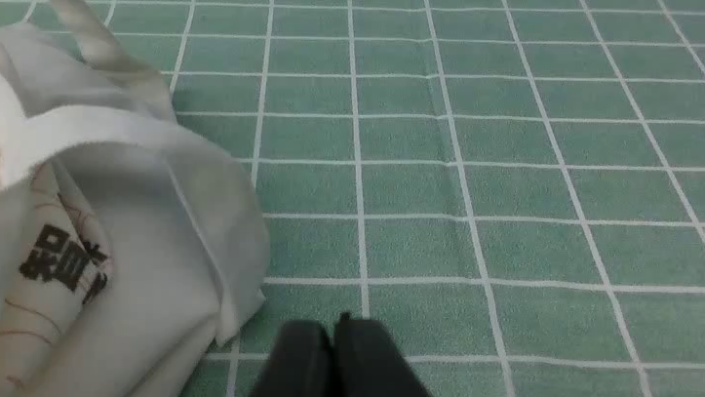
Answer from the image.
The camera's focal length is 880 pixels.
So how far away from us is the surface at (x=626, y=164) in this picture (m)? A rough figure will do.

Roughly 0.44 m

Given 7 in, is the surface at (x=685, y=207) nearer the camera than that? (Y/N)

N

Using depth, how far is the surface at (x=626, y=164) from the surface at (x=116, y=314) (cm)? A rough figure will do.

Roughly 27 cm

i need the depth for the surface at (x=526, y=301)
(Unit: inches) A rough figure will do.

Roughly 15 in

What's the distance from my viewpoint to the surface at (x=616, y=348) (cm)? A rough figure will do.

Roughly 35 cm

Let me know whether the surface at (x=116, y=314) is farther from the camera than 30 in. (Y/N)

N

